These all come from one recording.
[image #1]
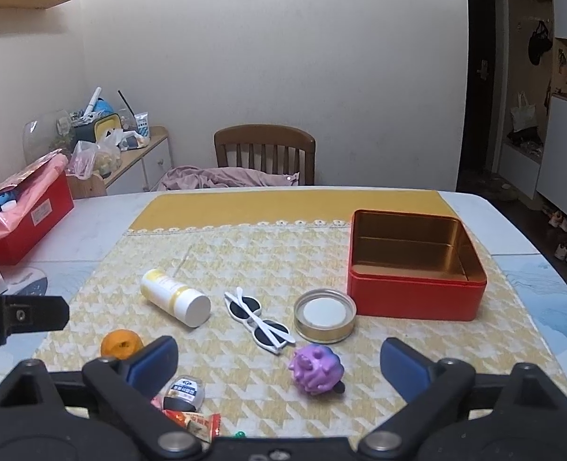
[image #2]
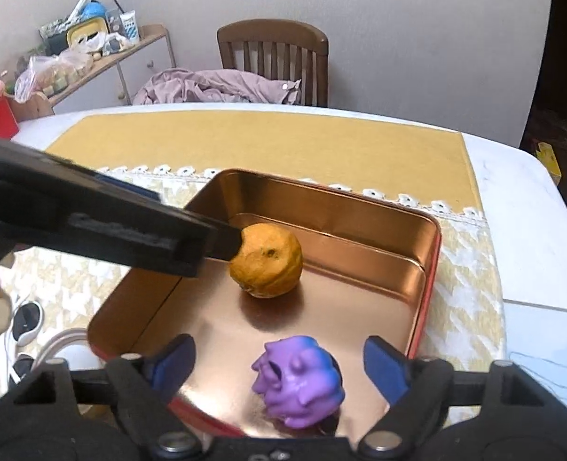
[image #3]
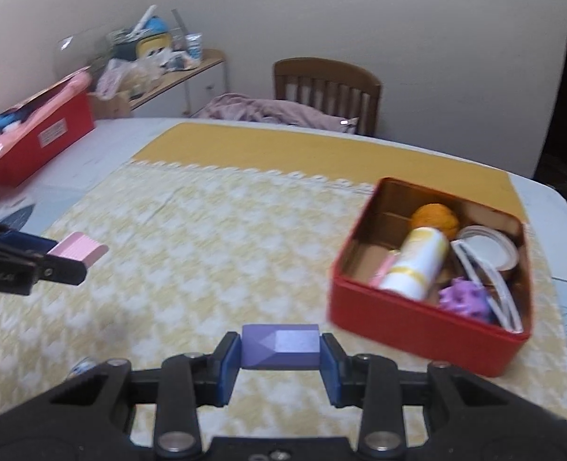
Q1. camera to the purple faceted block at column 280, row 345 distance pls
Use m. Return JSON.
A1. {"value_m": 0.138}

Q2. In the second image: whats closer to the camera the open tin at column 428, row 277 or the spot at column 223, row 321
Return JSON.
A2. {"value": "open tin at column 428, row 277"}

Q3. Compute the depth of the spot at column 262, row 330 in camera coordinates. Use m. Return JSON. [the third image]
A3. {"value_m": 0.144}

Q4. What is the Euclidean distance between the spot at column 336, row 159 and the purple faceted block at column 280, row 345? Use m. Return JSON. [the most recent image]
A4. {"value_m": 0.466}

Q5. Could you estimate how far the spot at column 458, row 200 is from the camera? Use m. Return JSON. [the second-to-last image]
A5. {"value_m": 0.338}

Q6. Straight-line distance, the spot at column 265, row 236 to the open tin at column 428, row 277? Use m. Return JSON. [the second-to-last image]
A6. {"value_m": 0.112}

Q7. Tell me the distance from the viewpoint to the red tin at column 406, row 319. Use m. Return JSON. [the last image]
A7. {"value_m": 0.267}

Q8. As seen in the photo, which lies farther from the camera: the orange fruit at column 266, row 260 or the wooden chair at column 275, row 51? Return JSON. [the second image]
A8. {"value": "wooden chair"}

